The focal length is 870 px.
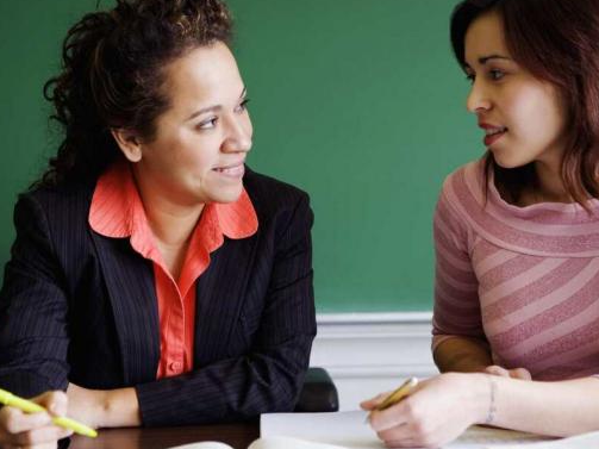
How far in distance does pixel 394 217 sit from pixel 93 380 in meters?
0.97

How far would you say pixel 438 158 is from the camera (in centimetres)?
220

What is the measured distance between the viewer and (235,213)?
1.60 m

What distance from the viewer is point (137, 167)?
1618 millimetres

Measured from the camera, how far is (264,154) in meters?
2.17

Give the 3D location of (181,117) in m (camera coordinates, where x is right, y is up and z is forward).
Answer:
(-0.20, 0.18, 1.48)

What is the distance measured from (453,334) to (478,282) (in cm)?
12

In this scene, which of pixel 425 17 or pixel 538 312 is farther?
pixel 425 17

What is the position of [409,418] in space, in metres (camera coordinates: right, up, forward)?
(0.13, -0.23, 1.02)

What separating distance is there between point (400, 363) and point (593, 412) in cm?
119

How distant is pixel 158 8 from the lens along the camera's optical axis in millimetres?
1491

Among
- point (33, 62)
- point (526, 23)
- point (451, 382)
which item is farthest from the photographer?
point (33, 62)

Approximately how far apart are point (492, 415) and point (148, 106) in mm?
772

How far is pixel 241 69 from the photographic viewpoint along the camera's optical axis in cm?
214

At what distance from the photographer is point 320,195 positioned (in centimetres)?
219

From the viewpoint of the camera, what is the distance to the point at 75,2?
6.86 feet

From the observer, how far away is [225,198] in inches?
59.2

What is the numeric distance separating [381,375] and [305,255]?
793 millimetres

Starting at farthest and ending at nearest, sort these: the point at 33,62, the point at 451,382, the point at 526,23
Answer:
the point at 33,62
the point at 526,23
the point at 451,382

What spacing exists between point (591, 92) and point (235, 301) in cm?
68

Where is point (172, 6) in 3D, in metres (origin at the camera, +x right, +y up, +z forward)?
(-0.22, 0.38, 1.50)

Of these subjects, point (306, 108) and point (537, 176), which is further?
point (306, 108)
